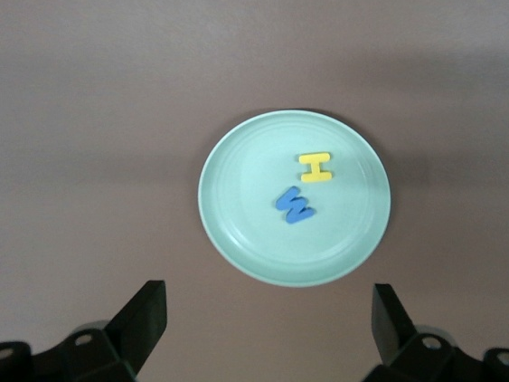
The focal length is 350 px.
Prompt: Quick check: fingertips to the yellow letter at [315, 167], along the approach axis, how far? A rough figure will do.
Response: about 0.21 meters

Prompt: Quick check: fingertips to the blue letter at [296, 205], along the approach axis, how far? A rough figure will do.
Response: about 0.22 meters

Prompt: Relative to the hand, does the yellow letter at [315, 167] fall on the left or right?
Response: right

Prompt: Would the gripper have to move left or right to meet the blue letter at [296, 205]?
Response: right

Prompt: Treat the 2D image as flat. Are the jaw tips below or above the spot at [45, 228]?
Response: below

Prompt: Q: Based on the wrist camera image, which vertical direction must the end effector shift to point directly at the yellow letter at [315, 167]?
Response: up

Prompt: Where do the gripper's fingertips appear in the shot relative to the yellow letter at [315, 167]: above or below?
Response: below

